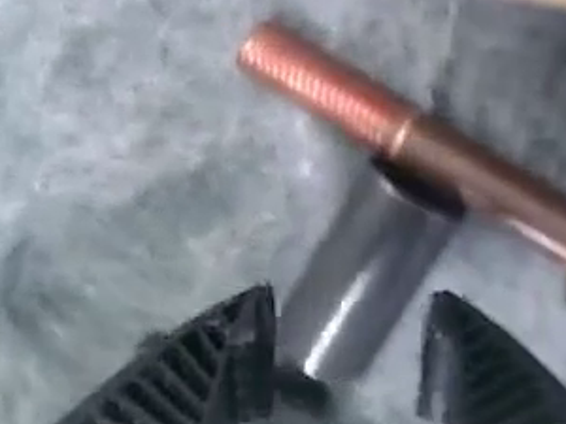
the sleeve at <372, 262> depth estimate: 6 in
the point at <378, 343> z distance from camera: 6 in
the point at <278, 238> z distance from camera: 7 in
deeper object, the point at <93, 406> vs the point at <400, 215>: The point at <400, 215>
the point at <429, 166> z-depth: 6 in
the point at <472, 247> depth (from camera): 6 in
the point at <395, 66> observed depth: 6 in
